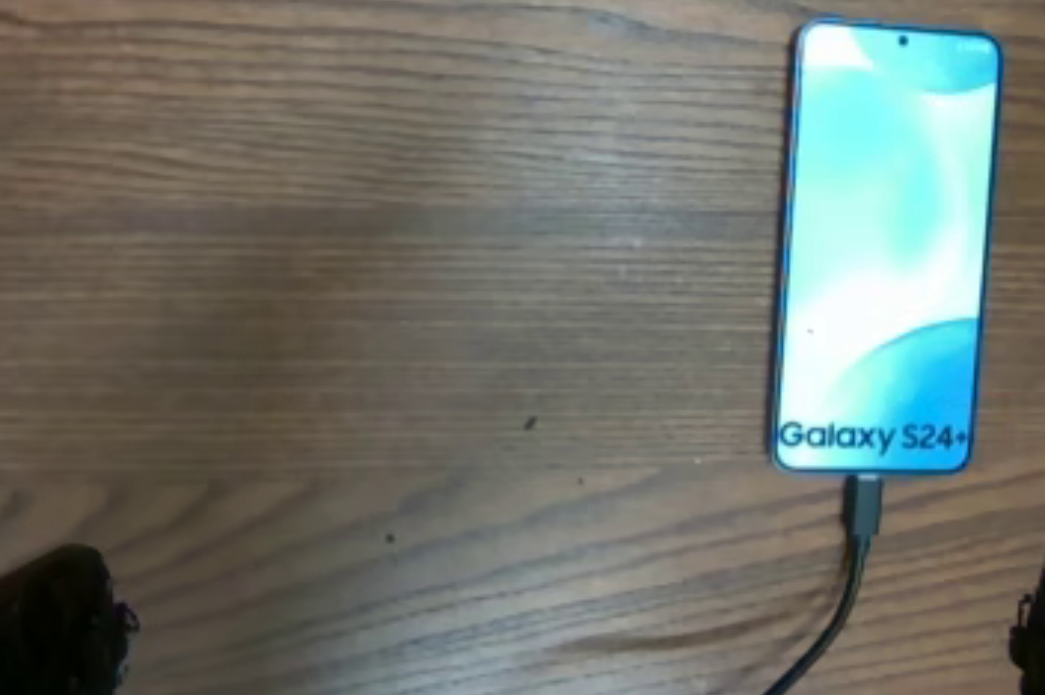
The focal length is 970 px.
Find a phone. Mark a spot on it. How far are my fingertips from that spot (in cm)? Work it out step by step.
Where the fingertips would meet: pixel (581, 604), depth ~ 9.5 cm
Phone: pixel (895, 84), depth ~ 33.4 cm
Forward = object depth - fingertip depth = 33.4 - 9.5 = 23.9 cm
Right of the fingertips ~ 10.7 cm
Down from the fingertips ~ -9.6 cm
Total distance = sqrt(forward**2 + right**2 + down**2) = sqrt(23.9**2 + 10.7**2 + (-9.6)**2) = 27.9 cm
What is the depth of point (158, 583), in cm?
32.1
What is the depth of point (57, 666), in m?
0.085
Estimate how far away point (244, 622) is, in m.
0.326
